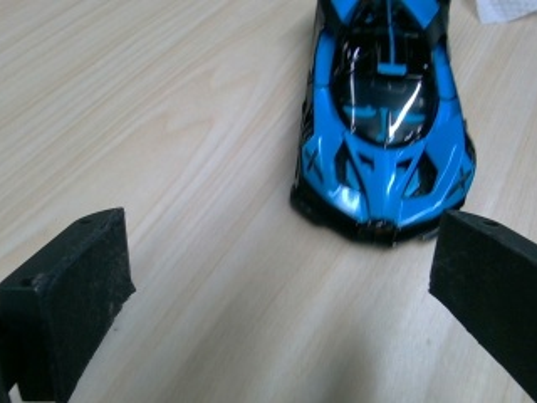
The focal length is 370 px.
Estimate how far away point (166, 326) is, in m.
0.13
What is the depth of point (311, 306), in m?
0.13
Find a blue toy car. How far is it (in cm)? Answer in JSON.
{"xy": [385, 170], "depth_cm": 13.9}
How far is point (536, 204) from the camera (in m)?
0.15
